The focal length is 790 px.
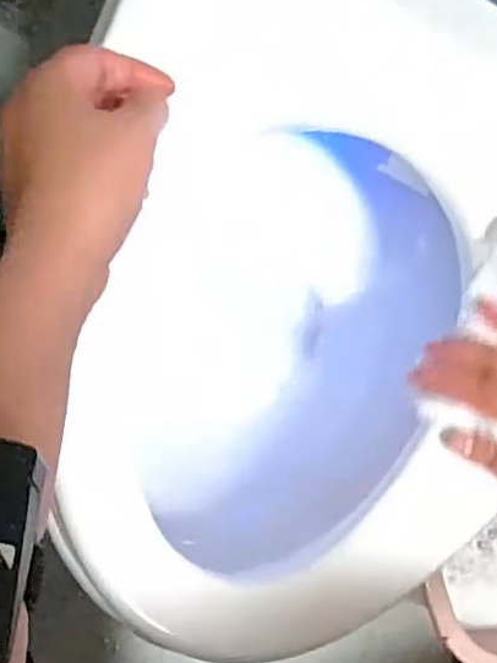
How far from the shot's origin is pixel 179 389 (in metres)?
0.681

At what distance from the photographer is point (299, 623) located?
49.7 centimetres

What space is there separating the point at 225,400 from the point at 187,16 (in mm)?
297

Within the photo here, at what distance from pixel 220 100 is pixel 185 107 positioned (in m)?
0.024

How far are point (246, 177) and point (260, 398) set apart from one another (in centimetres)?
18.3

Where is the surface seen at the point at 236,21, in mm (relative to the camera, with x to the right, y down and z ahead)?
(-11, -193, 553)

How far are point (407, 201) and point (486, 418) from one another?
259 millimetres

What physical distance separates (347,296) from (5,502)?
0.523 metres

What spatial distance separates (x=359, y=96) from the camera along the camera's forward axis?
0.594 meters

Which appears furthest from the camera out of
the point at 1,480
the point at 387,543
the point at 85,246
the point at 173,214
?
the point at 173,214

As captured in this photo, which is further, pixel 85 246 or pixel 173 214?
pixel 173 214

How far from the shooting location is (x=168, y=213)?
67.7 cm

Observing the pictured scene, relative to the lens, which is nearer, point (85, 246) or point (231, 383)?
point (85, 246)

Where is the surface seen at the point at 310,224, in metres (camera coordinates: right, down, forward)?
(0.050, -0.087, 0.717)

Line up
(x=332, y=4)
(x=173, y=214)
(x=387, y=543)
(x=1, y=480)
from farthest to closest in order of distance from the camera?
(x=173, y=214)
(x=332, y=4)
(x=387, y=543)
(x=1, y=480)

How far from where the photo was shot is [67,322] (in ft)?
1.078

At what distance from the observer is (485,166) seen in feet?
1.998

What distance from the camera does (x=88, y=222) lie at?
0.331 m

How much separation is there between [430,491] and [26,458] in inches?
13.47

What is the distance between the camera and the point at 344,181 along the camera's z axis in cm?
71.2

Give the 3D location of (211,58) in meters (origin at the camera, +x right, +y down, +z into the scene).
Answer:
(-0.027, -0.175, 0.563)

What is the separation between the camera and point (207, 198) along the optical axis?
690mm

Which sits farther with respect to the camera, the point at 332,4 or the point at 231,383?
the point at 231,383
